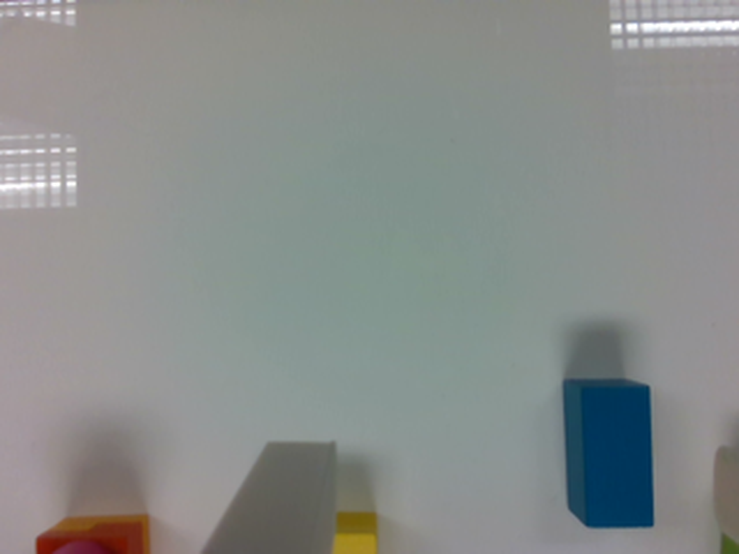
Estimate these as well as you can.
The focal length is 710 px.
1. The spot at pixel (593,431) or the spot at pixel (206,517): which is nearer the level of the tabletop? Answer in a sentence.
Of the spot at pixel (593,431) and the spot at pixel (206,517), the spot at pixel (206,517) is lower.
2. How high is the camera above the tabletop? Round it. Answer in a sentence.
The camera is 13 inches above the tabletop.
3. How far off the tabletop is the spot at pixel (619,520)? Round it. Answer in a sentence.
Relative to the tabletop, the height of the spot at pixel (619,520) is 1 inch.
